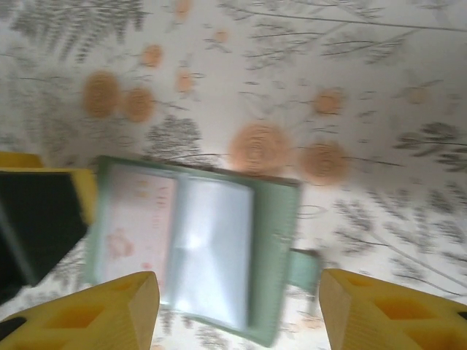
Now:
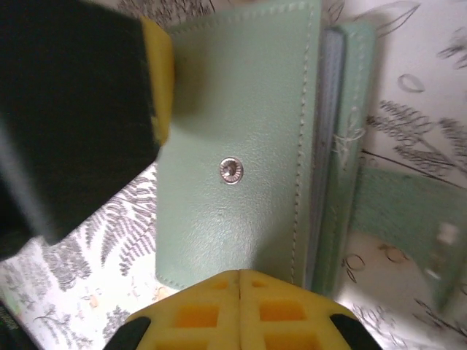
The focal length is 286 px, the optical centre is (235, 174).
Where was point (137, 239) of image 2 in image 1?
hidden
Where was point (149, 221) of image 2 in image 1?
hidden
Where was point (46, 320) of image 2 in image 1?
out of view
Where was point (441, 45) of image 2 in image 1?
[333, 229]
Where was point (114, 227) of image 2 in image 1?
hidden
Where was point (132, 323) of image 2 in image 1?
on the gripper
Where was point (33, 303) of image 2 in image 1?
out of view
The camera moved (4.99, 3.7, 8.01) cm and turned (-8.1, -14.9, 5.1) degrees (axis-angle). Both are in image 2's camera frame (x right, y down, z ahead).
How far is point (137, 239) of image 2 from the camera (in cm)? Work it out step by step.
Same point in image 1: hidden, so can't triangulate
Depth by eye ≈ 16.1 cm
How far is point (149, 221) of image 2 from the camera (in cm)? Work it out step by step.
Same point in image 1: hidden, so can't triangulate
Depth by eye ≈ 15.3 cm
